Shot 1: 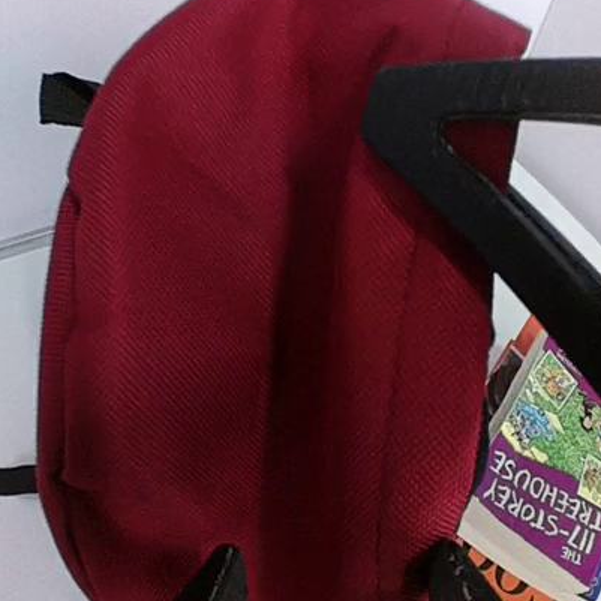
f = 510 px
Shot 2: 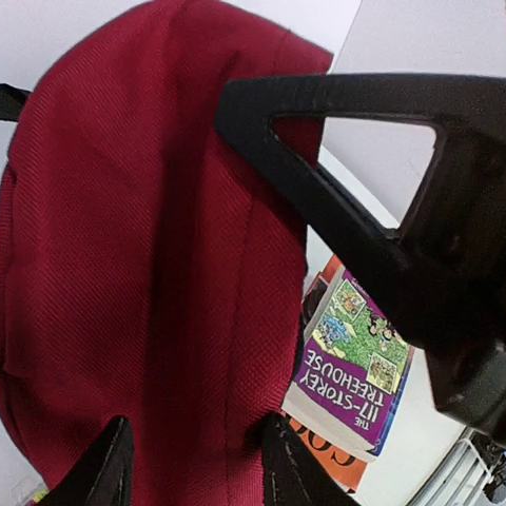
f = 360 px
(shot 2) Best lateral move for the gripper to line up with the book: right.
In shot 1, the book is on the right.
